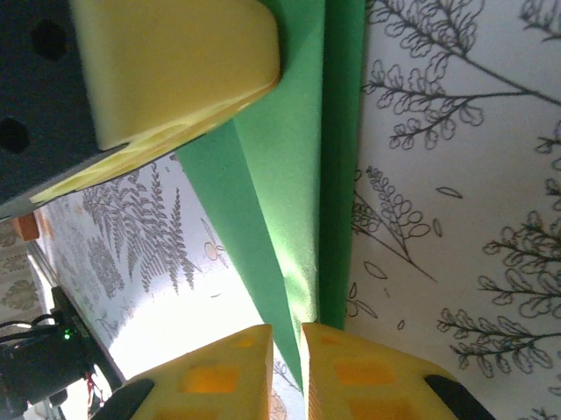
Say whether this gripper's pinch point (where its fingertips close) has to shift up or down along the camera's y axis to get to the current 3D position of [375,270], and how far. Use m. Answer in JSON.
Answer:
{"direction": "up", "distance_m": 0.020}

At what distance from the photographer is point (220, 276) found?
0.140 meters

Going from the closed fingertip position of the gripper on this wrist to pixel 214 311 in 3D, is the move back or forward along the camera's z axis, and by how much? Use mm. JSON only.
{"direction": "forward", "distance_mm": 58}

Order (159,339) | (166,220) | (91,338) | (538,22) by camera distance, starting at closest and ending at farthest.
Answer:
(538,22)
(166,220)
(159,339)
(91,338)

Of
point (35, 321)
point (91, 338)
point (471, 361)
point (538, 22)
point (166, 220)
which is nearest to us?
point (538, 22)

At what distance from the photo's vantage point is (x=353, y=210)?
85 millimetres

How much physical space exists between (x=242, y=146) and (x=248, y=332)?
5.0cm

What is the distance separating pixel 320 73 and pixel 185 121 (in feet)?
0.100

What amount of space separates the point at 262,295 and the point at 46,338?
0.383m

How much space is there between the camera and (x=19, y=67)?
5.4cm

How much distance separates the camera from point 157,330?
0.212 metres

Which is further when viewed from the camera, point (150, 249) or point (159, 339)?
point (159, 339)

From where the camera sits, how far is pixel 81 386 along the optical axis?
1.357ft

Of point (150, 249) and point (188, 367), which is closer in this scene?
point (188, 367)

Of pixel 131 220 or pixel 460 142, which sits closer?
pixel 460 142

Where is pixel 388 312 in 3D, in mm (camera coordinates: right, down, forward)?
(26, 26, 85)

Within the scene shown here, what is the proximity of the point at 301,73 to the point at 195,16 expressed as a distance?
0.026 m

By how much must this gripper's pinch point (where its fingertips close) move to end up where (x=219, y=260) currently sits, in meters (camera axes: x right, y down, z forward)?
(-0.027, -0.015, 0.044)

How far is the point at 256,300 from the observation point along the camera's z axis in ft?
0.402

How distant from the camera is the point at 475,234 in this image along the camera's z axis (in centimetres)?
6.6

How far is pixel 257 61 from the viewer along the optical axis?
0.070 meters

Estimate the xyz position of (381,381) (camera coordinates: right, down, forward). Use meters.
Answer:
(0.019, 0.034, 0.067)

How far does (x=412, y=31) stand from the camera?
64mm

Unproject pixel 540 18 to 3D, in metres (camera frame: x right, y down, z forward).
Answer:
(0.039, -0.029, 0.051)

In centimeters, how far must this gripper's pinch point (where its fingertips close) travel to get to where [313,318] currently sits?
0.9

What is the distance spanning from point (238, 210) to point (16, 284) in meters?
0.704

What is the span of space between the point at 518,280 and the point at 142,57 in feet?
0.253
